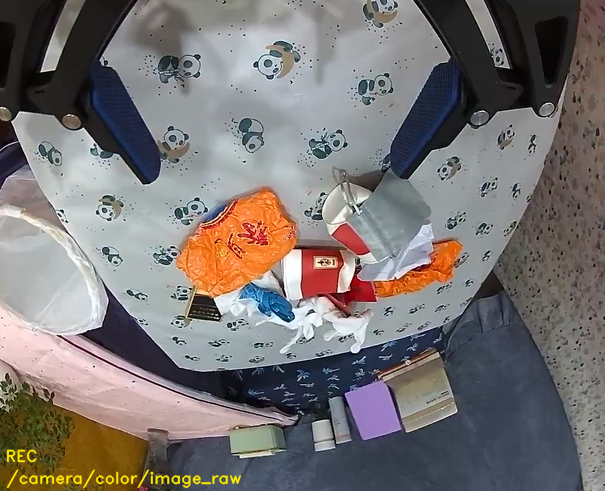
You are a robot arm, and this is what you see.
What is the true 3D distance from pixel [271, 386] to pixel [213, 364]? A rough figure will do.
0.32 m
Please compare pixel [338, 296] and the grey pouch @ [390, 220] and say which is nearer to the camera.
the grey pouch @ [390, 220]
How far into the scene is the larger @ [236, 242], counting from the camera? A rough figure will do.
0.28 m
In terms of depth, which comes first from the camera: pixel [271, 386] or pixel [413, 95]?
pixel [413, 95]
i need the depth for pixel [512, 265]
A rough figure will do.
0.70 m
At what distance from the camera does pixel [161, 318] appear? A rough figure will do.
0.39 m
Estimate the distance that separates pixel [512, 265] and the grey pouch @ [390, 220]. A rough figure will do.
0.72 m
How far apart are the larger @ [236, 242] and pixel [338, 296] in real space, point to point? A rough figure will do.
0.16 m
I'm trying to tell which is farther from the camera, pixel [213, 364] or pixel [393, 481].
pixel [393, 481]
